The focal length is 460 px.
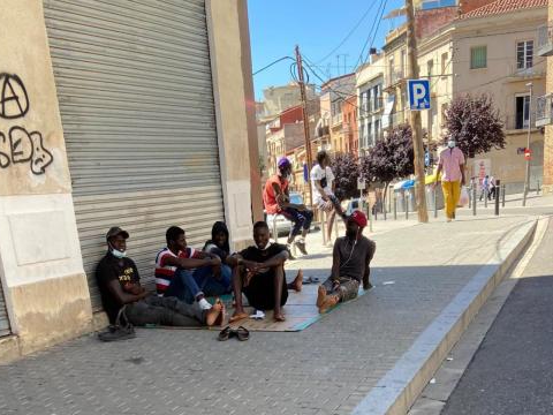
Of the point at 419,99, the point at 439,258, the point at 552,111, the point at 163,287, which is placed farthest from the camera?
the point at 552,111

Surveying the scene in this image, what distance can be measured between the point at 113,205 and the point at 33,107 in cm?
134

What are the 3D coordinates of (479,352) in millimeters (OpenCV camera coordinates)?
(1751, 1246, 4006)

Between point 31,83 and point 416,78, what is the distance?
398 inches

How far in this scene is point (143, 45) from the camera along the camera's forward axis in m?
5.59

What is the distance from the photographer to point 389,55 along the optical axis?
4552 cm

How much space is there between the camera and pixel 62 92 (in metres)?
4.72

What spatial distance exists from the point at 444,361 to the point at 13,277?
389cm

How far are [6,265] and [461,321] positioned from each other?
4.31m

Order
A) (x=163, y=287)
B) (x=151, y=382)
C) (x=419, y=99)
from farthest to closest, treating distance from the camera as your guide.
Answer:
1. (x=419, y=99)
2. (x=163, y=287)
3. (x=151, y=382)

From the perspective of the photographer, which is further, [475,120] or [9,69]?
[475,120]

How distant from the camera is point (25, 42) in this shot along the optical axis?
4.29m

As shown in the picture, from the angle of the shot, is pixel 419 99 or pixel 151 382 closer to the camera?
pixel 151 382

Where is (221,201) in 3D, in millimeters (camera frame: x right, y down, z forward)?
(-810, -93, 6772)

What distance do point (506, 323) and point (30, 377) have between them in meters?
4.40

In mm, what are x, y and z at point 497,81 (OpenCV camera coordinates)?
(17144, -9813, 36184)

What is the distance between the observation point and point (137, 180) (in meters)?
5.51

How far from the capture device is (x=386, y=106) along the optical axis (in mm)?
45918

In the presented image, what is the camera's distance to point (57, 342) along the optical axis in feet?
14.7

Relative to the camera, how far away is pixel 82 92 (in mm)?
4914

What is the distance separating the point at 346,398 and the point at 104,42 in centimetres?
446

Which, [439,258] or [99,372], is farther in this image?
[439,258]

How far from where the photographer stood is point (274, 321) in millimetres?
4809
